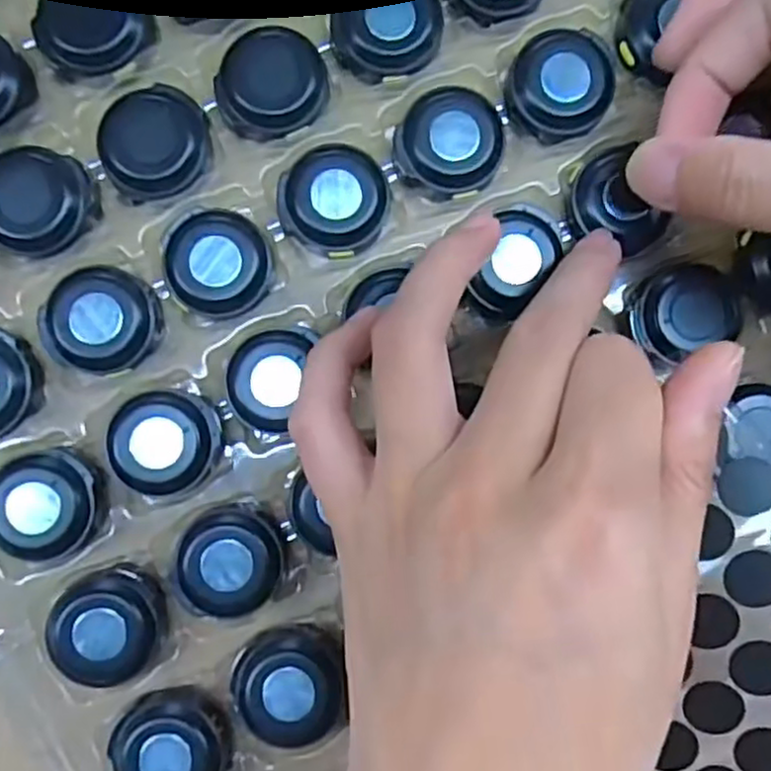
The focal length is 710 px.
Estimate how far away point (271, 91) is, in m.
0.196
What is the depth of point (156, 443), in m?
0.191
